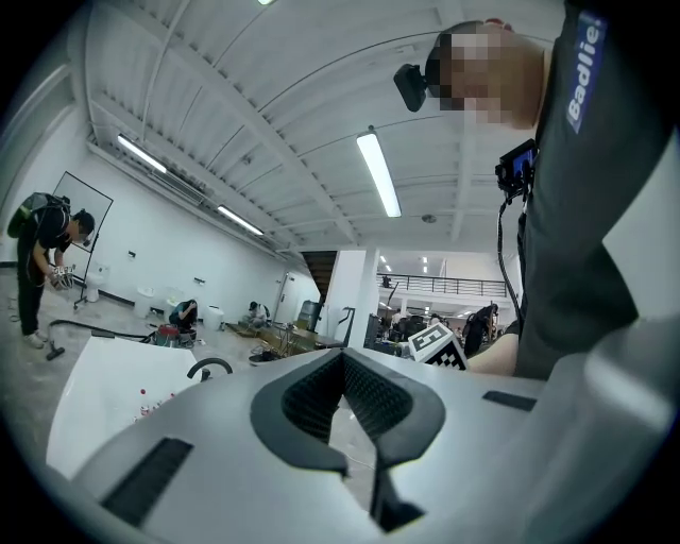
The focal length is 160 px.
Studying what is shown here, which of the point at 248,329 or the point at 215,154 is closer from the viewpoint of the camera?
the point at 215,154

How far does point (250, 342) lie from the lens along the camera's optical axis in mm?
3316

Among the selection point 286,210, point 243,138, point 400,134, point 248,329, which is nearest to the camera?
point 400,134

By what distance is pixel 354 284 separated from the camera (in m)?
4.049

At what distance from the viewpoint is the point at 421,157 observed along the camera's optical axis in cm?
146.9

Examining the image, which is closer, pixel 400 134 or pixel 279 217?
pixel 400 134

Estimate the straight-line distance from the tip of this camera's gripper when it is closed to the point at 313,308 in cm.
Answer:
466.3

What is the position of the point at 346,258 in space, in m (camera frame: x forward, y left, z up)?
(3.957, -0.149, 0.312)

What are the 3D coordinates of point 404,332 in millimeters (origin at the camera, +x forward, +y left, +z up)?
(3384, -1443, -1389)

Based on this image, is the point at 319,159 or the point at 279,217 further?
the point at 279,217

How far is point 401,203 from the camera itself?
7.450ft

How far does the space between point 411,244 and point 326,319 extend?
2366mm

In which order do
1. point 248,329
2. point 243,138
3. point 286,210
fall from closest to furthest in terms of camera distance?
point 243,138 → point 286,210 → point 248,329

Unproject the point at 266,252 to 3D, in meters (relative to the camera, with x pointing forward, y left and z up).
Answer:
(5.050, 2.496, 0.633)

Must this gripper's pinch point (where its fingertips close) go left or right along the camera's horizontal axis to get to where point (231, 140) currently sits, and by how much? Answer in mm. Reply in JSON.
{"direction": "left", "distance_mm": 1515}

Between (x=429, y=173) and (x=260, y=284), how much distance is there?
5.321 meters

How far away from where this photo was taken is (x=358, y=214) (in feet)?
9.165

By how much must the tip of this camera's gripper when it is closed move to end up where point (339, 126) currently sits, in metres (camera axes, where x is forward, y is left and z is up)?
(1.239, 0.023, 1.575)

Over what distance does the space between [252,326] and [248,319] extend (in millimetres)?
340

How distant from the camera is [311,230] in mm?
3724

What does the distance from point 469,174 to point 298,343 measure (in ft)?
13.625

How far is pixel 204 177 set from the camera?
211.5cm

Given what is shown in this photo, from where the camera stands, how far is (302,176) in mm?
1926

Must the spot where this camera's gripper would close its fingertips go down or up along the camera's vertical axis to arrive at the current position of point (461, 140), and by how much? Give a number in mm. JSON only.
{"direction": "up", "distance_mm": 1293}

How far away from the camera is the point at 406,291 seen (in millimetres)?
5328

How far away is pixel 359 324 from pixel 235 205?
12.331ft

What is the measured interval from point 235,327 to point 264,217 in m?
3.056
